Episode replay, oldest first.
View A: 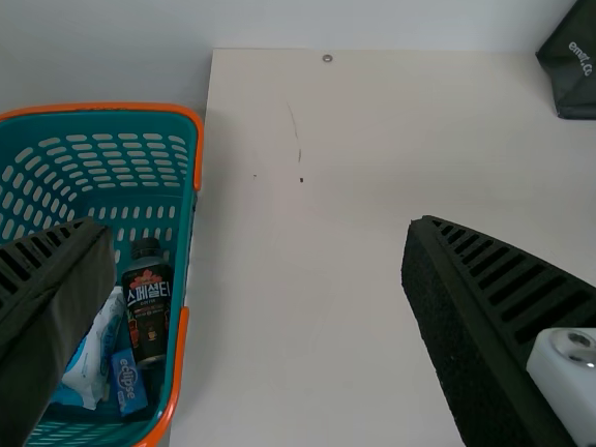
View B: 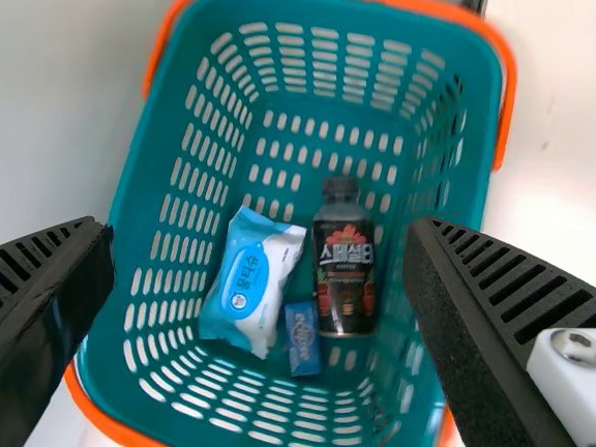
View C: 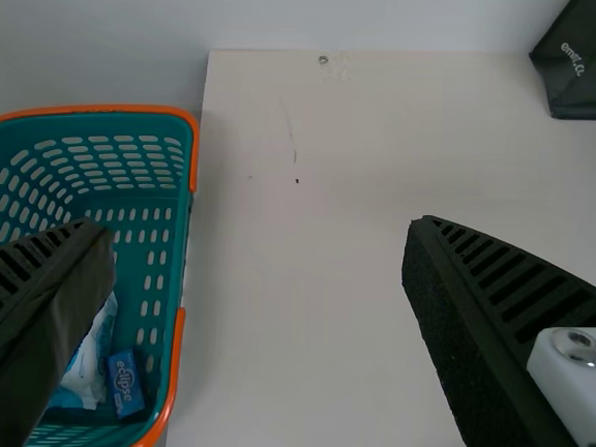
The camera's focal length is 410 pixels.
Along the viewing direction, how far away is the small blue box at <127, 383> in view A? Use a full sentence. The small blue box at <127, 383> in view A lies at roughly 50.1 cm from the camera.
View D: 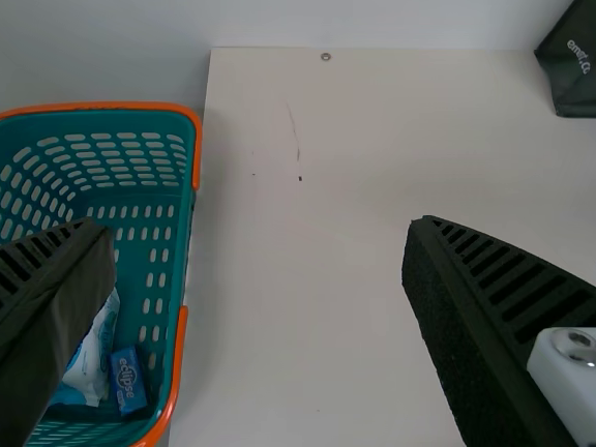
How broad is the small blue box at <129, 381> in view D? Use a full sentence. The real-world width of the small blue box at <129, 381> in view D is close to 3.8 cm.
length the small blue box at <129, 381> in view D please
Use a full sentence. The actual length of the small blue box at <129, 381> in view D is close to 7.5 cm.
